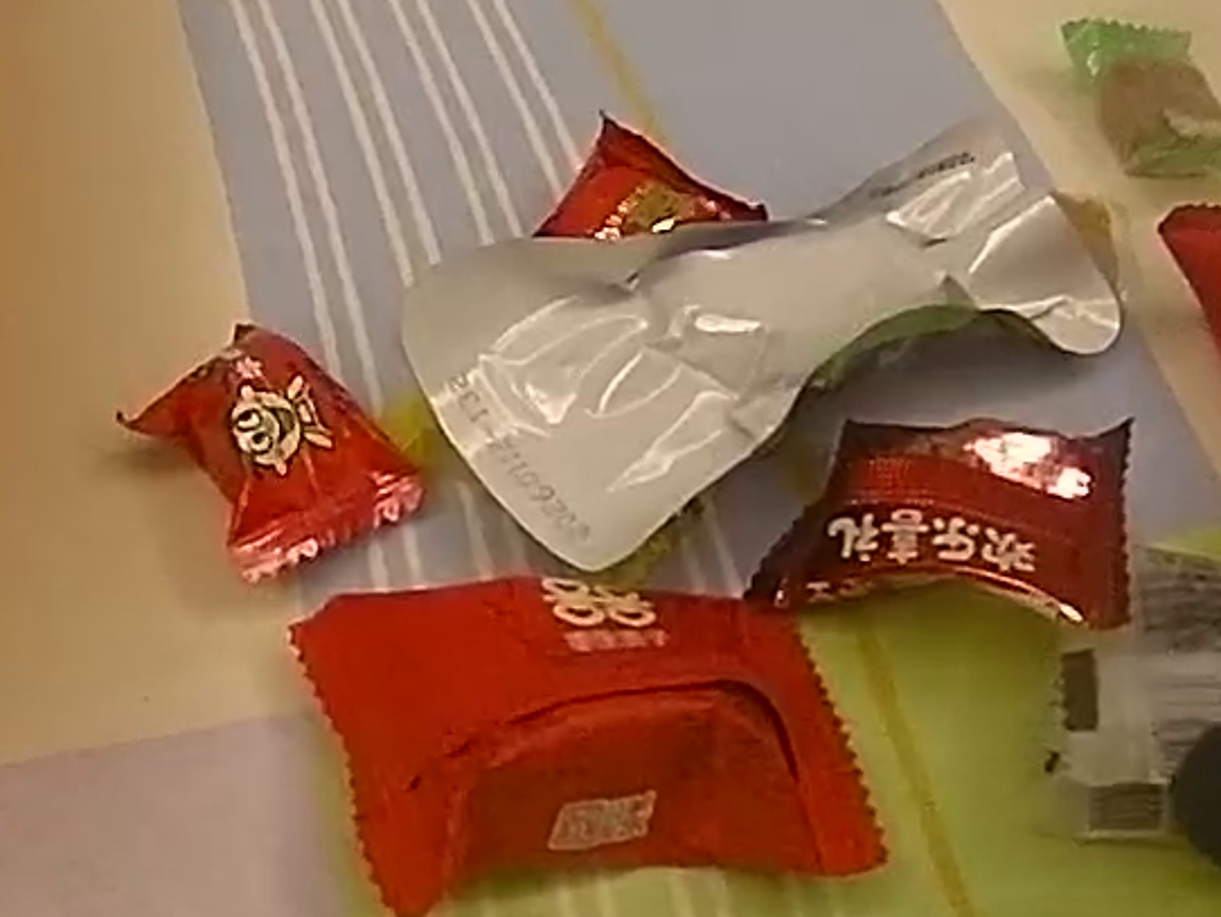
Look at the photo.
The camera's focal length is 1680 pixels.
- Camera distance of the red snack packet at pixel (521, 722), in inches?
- Approx. 7.6in.
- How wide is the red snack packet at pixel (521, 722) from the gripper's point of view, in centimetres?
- Approx. 3.5cm.
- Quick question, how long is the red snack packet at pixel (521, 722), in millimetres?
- Approx. 63mm.
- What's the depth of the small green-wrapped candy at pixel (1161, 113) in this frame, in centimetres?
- Approx. 27.7cm.
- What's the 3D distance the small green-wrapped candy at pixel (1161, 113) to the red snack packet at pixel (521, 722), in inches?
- Approx. 7.2in.
